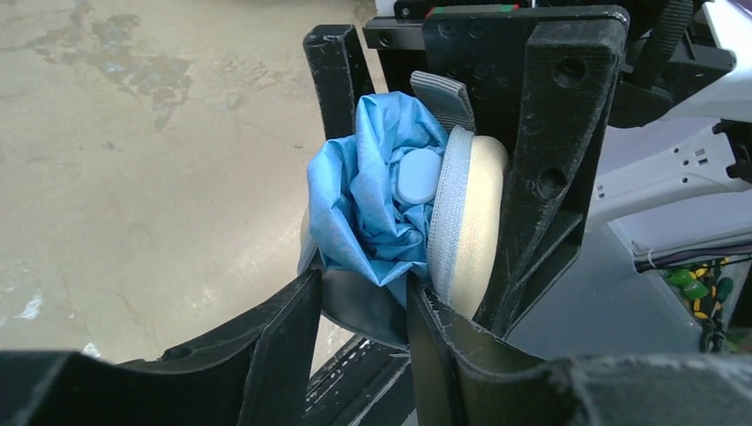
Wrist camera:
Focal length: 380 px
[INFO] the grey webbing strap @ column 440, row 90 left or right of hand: right
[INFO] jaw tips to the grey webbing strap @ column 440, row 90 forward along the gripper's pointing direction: 4.1 cm
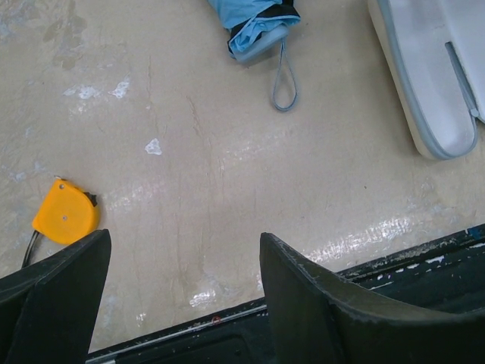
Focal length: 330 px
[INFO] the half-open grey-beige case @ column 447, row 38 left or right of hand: right
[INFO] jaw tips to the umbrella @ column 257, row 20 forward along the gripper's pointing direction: 22.0 cm
